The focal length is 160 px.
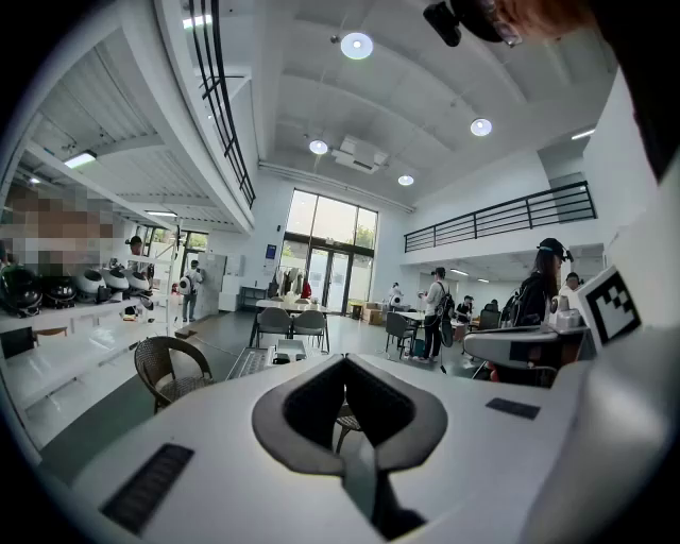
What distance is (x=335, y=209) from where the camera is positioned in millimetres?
6000

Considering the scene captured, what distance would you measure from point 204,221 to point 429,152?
7610 millimetres

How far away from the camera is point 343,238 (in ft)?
19.772

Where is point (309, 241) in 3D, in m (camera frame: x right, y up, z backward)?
(-1.154, 1.149, -5.563)

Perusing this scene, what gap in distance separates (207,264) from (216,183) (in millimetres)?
2950

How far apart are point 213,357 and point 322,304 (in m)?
4.109

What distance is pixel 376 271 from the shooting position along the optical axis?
601.7cm

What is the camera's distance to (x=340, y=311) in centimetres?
584.5

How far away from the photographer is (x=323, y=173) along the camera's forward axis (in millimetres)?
5328

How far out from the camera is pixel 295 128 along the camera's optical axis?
152.41 inches

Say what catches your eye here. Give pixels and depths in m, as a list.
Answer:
- table (255, 361): 0.866 m

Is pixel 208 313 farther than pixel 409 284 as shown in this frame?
No

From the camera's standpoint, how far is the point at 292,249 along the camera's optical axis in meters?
5.362

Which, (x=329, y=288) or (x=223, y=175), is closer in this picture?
(x=223, y=175)

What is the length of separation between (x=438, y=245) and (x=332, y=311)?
14.251 feet

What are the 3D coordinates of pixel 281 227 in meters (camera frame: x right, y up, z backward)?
(-2.055, 1.553, -5.086)

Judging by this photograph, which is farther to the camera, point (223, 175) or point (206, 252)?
point (206, 252)

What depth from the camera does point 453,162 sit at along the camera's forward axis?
4.063 metres
